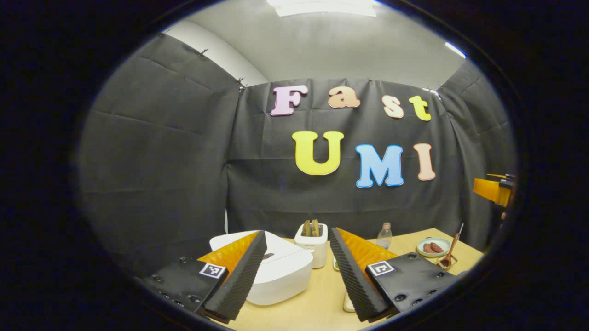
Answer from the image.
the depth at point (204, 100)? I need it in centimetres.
87.1 centimetres
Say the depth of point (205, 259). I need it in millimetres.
75 millimetres
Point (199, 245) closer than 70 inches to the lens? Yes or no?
yes
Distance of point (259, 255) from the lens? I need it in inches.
4.5 inches
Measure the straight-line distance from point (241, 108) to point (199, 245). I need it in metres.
1.382 metres
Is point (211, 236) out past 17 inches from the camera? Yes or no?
yes
